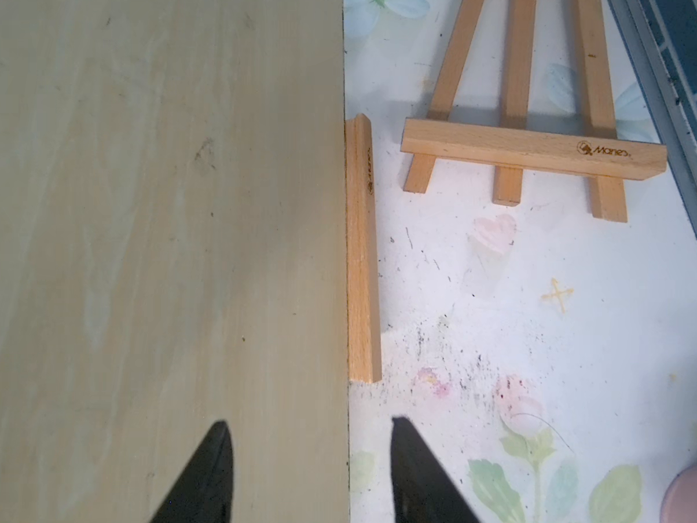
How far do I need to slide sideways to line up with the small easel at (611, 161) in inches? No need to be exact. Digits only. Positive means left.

-9

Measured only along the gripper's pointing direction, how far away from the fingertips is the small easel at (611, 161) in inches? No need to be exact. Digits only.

9

